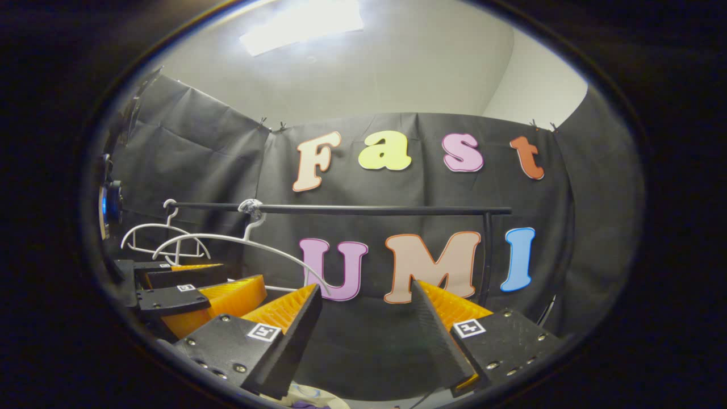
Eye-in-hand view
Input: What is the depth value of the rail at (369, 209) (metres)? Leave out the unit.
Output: 0.302
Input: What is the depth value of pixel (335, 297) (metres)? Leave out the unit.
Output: 0.596
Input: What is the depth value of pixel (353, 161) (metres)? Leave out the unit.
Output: 0.853
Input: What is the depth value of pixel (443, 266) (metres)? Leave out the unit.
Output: 0.552
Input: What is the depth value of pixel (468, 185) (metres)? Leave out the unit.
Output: 0.669
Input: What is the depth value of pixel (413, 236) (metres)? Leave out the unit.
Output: 0.599
